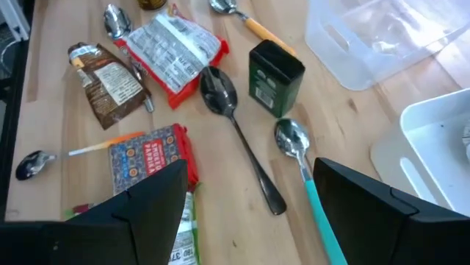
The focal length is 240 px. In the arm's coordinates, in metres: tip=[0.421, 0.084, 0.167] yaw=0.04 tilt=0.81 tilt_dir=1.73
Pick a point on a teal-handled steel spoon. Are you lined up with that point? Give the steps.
Teal-handled steel spoon: at (297, 147)
Going straight down, the gripper lands at: (262, 214)
Offset right in the image ≈ 0.046 m
Offset up in the image ≈ 0.075 m
Image right, in the arm's axes = (cos(yaw), sin(yaw)) = (cos(0.04), sin(0.04)) = (0.999, 0.040)
Image up, in the arm's axes = (-sin(yaw), cos(yaw)) = (-0.040, 0.999)
Move = offset right * image right + offset up * image up = 0.046 * (0.999, 0.040) + 0.075 * (-0.040, 0.999) = (0.043, 0.077) m
Target = tip + move = (0.421, 0.084) + (0.043, 0.077) = (0.464, 0.161) m
Distance to move = sqrt(0.043^2 + 0.077^2) = 0.088 m
Lined up (within 0.02 m)? 0.088 >= 0.02, so no
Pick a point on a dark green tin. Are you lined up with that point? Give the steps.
Dark green tin: at (276, 70)
Going straight down, the gripper lands at: (262, 214)
Offset right in the image ≈ 0.021 m
Offset up in the image ≈ 0.129 m
Image right, in the arm's axes = (cos(yaw), sin(yaw)) = (cos(0.04), sin(0.04)) = (0.999, 0.040)
Image up, in the arm's axes = (-sin(yaw), cos(yaw)) = (-0.040, 0.999)
Move = offset right * image right + offset up * image up = 0.021 * (0.999, 0.040) + 0.129 * (-0.040, 0.999) = (0.016, 0.130) m
Target = tip + move = (0.421, 0.084) + (0.016, 0.130) = (0.437, 0.214) m
Distance to move = sqrt(0.016^2 + 0.130^2) = 0.131 m
Lined up (within 0.02 m)? 0.131 >= 0.02, so no
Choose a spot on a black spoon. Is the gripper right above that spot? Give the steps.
Black spoon: at (220, 93)
Going straight down, the gripper lands at: (262, 214)
Offset right in the image ≈ -0.046 m
Offset up in the image ≈ 0.146 m
Image right, in the arm's axes = (cos(yaw), sin(yaw)) = (cos(0.04), sin(0.04)) = (0.999, 0.040)
Image up, in the arm's axes = (-sin(yaw), cos(yaw)) = (-0.040, 0.999)
Move = offset right * image right + offset up * image up = -0.046 * (0.999, 0.040) + 0.146 * (-0.040, 0.999) = (-0.052, 0.144) m
Target = tip + move = (0.421, 0.084) + (-0.052, 0.144) = (0.369, 0.228) m
Distance to move = sqrt((-0.052)^2 + 0.144^2) = 0.153 m
Lined up (within 0.02 m)? 0.153 >= 0.02, so no
